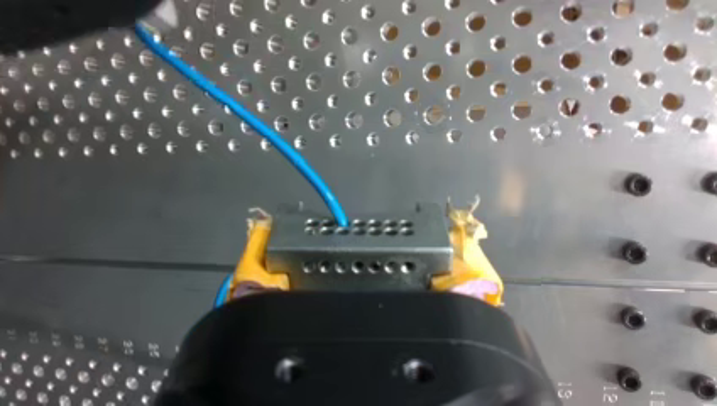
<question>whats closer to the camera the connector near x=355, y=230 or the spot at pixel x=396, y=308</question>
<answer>the spot at pixel x=396, y=308</answer>
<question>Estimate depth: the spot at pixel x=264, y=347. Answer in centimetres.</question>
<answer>7.7cm</answer>
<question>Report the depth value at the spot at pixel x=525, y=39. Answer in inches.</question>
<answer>8.9in</answer>
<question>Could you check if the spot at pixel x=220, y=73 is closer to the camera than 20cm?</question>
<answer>no</answer>
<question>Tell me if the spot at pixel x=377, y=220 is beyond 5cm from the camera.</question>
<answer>yes</answer>
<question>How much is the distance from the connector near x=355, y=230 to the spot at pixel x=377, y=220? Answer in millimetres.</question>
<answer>7mm</answer>
